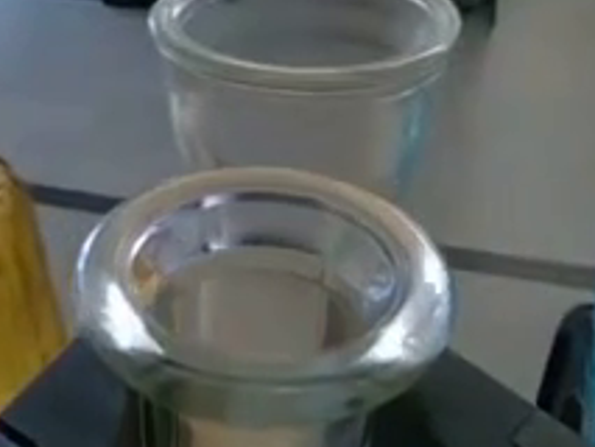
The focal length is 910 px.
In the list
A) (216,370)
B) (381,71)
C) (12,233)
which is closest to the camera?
(216,370)

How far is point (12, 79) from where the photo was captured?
2434mm

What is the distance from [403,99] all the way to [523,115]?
2331mm

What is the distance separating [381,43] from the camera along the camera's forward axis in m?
0.14

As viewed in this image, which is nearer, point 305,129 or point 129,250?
point 129,250

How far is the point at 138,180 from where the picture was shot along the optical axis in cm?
204.5

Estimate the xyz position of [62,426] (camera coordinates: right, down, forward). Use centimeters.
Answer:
(-1.9, 1.6, 7.2)

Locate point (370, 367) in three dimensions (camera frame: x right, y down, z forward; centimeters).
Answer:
(0.6, 1.2, 8.0)

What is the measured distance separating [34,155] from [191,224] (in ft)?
6.96

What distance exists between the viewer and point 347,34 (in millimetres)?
147

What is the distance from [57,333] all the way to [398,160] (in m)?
0.10

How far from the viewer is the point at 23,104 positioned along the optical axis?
231.3 centimetres

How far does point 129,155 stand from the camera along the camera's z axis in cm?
213.6

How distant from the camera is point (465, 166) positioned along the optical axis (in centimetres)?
217.6

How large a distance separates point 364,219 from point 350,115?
0.169ft

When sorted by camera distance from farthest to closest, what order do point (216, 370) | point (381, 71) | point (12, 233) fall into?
point (12, 233) → point (381, 71) → point (216, 370)

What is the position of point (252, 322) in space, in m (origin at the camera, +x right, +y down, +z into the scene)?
(-0.005, 0.010, 0.092)

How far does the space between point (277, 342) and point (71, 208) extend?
190.5 centimetres

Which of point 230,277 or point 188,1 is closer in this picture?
point 230,277

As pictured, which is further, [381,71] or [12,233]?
[12,233]

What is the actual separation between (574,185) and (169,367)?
84.19 inches

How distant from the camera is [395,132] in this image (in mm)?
150

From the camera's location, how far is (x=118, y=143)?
217.1 centimetres
